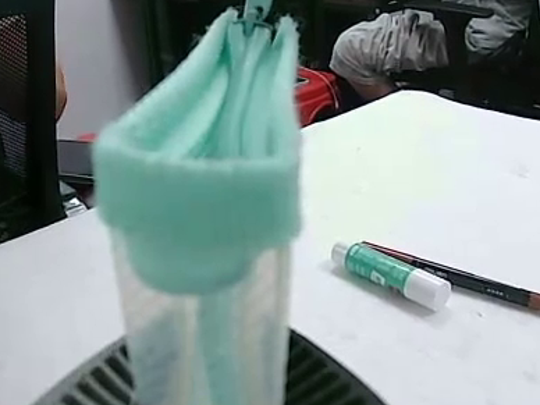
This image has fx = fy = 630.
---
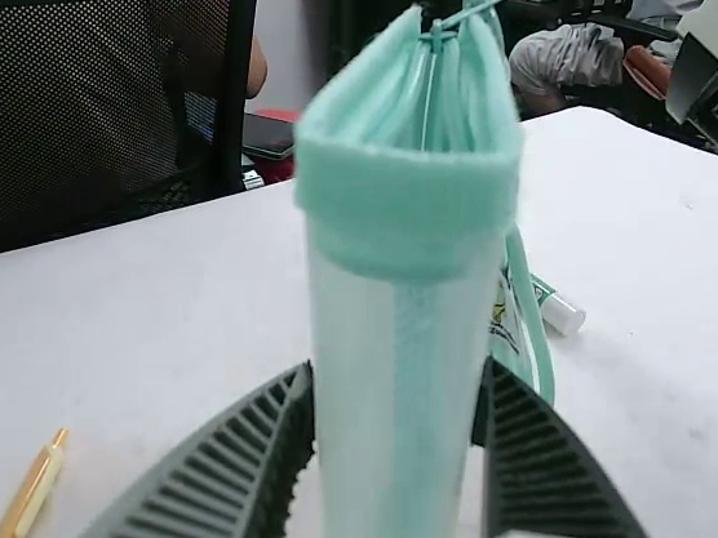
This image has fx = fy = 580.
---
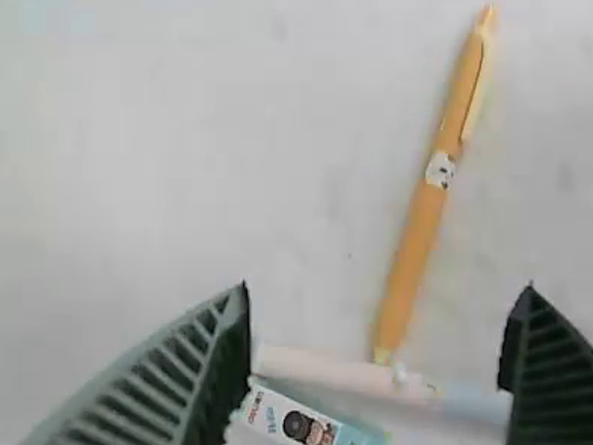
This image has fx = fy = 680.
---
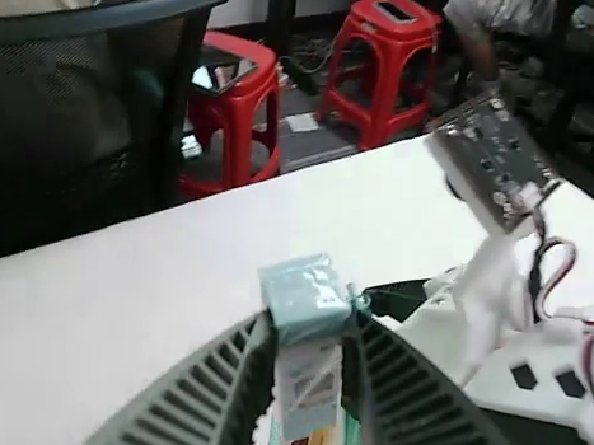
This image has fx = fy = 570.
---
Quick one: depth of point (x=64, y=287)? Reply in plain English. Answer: Measured from the camera, point (x=64, y=287) is 55.0 centimeters away.
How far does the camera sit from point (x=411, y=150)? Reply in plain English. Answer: The picture puts point (x=411, y=150) at a depth of 77.8 centimeters.
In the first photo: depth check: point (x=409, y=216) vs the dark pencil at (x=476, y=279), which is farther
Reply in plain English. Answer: Between point (x=409, y=216) and the dark pencil at (x=476, y=279), the more distant from the lens is point (x=409, y=216).
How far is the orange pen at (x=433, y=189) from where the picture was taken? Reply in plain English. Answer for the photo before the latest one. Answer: The camera is separated from the orange pen at (x=433, y=189) by 25.5 centimeters.
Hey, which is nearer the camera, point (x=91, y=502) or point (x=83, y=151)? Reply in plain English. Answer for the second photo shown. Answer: Out of point (x=91, y=502) and point (x=83, y=151), closest to the camera is point (x=91, y=502).
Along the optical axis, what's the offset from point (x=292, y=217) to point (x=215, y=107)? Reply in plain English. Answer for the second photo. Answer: Along the optical axis, point (x=215, y=107) is offset behind point (x=292, y=217) by 18.1 centimeters.
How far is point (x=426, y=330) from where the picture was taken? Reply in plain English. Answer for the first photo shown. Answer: The camera is separated from point (x=426, y=330) by 36.7 centimeters.
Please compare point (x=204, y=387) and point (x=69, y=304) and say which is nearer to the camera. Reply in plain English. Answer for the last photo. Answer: The nearer to the camera, of point (x=204, y=387) and point (x=69, y=304), is point (x=204, y=387).
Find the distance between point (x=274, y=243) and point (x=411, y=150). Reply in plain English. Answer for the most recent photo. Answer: In the real scene, point (x=274, y=243) and point (x=411, y=150) are separated by 27.1 centimeters, point to point.
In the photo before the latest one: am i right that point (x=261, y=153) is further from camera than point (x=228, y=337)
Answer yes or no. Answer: yes
